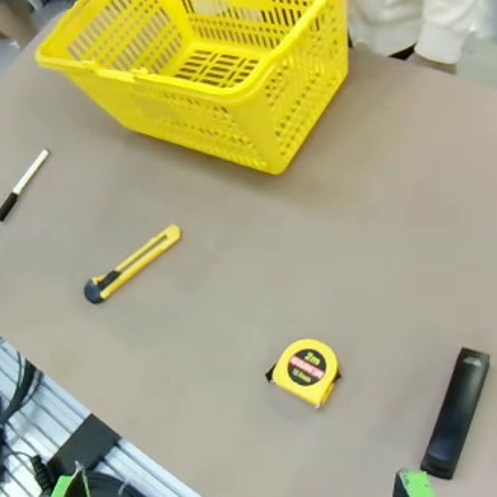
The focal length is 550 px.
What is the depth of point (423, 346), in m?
0.527
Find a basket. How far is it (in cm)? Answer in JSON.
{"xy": [215, 56], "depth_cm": 77.6}
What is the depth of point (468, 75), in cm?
171.3
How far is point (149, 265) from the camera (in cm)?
67.4
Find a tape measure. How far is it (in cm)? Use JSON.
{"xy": [306, 368], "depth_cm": 53.5}
